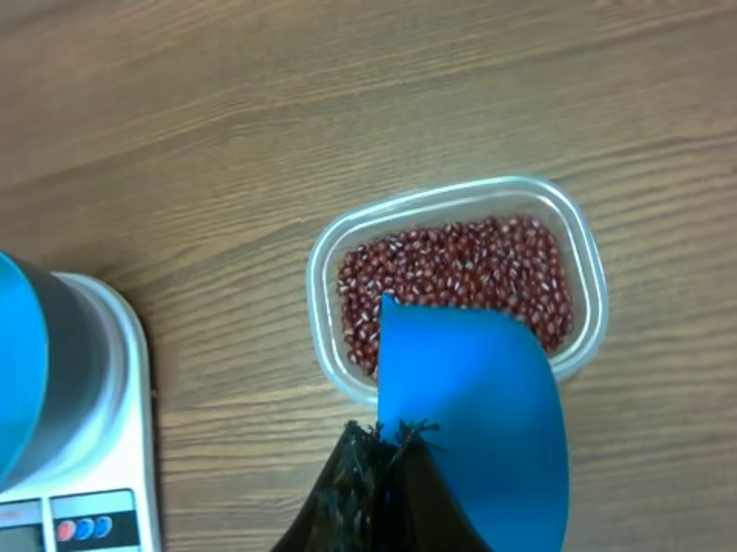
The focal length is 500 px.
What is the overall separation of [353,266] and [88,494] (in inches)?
9.81

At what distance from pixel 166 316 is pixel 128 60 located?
231mm

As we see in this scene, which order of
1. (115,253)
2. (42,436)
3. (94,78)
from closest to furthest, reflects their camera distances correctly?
1. (42,436)
2. (115,253)
3. (94,78)

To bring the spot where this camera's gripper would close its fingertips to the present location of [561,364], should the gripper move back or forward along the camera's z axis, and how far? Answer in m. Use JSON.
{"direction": "forward", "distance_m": 0.158}

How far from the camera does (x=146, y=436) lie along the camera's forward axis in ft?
1.174

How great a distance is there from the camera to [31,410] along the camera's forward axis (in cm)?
35.8

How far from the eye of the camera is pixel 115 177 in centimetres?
42.2

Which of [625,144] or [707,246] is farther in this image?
[625,144]

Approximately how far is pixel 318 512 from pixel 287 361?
30.4 cm

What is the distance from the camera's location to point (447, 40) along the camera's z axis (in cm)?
37.4

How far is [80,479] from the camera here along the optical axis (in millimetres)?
358

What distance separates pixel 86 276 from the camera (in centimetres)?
41.1

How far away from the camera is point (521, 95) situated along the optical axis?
35.3cm

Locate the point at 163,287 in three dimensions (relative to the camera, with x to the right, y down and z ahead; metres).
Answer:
(-0.158, 0.009, 0.394)

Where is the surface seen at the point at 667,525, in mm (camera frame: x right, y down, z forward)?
(179, 150, 288)

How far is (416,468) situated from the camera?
0.074 meters

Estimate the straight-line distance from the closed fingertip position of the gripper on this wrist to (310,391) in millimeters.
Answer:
266

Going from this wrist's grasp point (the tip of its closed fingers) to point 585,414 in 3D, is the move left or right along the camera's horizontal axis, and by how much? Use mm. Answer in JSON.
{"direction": "right", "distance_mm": 133}

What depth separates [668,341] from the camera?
303mm

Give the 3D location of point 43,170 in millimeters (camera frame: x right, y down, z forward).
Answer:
(-279, -91, 440)

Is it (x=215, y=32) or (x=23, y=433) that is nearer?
(x=23, y=433)

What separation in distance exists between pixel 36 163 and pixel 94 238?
3.84 inches

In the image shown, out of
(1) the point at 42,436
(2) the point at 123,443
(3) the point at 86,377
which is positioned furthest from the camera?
(2) the point at 123,443

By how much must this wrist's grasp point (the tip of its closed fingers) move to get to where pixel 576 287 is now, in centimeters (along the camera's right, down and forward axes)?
(11.0, -2.8, 17.4)

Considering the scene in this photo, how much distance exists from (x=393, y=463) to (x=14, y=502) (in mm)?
411

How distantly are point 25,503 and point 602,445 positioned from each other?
1.308ft

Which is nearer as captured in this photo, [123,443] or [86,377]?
[86,377]
